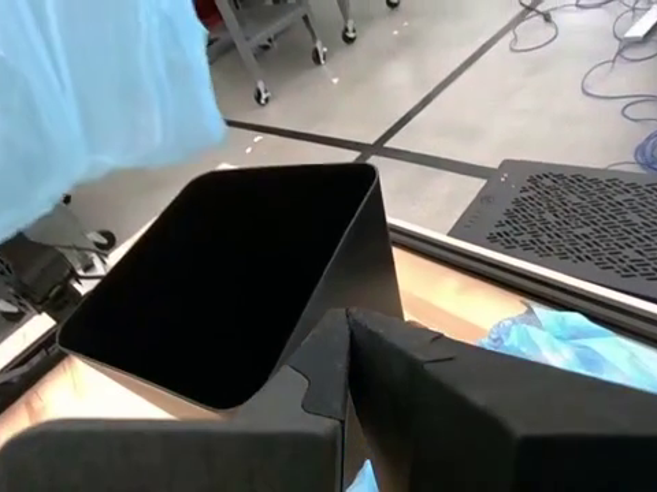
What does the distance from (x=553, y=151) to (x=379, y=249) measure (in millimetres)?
1687

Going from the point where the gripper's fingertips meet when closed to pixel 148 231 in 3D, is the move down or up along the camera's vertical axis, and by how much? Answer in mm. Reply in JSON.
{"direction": "up", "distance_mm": 32}

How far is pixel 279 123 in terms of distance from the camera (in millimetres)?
2884

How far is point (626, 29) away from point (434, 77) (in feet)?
2.926

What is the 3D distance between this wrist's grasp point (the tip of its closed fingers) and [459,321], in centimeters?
38.6

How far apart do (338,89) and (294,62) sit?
0.889m

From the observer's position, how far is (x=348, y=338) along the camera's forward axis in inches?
3.39

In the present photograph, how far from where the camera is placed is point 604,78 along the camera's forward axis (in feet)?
6.402

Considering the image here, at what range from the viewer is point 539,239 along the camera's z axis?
2.339 ft

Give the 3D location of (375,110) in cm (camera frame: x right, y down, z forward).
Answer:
(26.3, -76.9, 252.9)

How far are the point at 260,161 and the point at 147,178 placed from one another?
1045 millimetres

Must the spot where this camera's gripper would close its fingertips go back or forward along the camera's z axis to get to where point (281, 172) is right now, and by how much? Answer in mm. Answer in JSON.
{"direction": "forward", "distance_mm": 245}

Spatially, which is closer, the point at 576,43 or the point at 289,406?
the point at 289,406

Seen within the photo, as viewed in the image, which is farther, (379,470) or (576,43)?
(576,43)

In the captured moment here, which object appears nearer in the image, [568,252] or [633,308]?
[633,308]

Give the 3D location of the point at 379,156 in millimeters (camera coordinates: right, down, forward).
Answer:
(245, -434, 2169)

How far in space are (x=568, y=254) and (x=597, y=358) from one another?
45.3 centimetres

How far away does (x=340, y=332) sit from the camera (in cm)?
8.9

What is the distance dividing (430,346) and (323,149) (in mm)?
2421

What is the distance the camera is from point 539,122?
1898 mm

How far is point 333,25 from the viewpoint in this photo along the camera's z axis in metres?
3.729

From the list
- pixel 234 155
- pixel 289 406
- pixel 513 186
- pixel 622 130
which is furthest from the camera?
pixel 234 155

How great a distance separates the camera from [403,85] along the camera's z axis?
261.8cm

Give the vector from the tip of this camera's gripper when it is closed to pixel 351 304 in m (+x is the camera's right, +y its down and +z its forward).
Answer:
(0.010, 0.017, 0.170)

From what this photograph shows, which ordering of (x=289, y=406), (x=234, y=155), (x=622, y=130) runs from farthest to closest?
(x=234, y=155), (x=622, y=130), (x=289, y=406)

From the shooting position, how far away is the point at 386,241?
1.044 feet

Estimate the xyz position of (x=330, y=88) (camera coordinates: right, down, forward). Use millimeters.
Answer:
(9, -1061, 2985)
